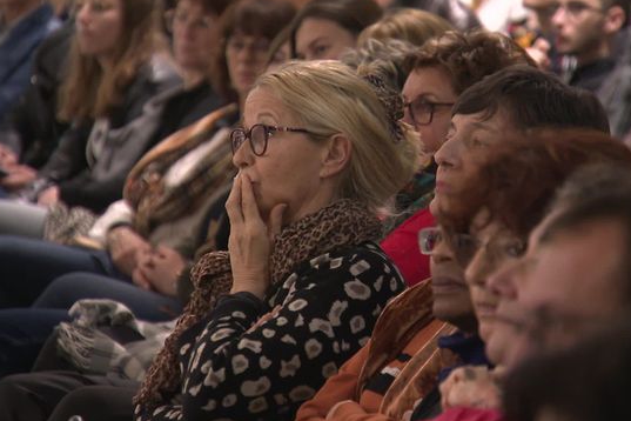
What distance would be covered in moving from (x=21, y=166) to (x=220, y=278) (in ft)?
19.8

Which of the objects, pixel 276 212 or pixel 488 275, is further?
pixel 276 212

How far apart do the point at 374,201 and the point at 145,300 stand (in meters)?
2.41

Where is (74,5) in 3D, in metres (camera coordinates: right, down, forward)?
(-0.96, -0.82, 12.13)

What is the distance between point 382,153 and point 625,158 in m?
1.62

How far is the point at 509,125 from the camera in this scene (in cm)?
499

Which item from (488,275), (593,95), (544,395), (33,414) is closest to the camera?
(544,395)

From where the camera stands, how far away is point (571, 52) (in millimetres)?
9640

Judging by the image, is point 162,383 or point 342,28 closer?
point 162,383

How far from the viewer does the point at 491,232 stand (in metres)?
4.05

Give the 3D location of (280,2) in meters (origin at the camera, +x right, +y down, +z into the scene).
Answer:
(-0.11, -0.63, 9.23)

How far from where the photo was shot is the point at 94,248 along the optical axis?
368 inches

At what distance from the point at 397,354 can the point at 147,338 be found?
2104 mm

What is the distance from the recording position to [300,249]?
549 cm

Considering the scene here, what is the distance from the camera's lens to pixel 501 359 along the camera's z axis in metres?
3.46

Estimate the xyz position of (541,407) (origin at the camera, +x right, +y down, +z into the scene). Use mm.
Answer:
(205, 179, 2776)

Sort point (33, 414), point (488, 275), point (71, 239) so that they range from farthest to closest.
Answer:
point (71, 239) > point (33, 414) > point (488, 275)

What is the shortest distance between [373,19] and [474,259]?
176 inches

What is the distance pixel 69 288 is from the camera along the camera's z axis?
321 inches

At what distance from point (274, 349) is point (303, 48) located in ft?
10.8

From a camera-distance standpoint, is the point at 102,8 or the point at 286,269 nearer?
the point at 286,269

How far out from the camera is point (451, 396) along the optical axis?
13.2 feet

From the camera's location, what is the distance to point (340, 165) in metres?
5.66
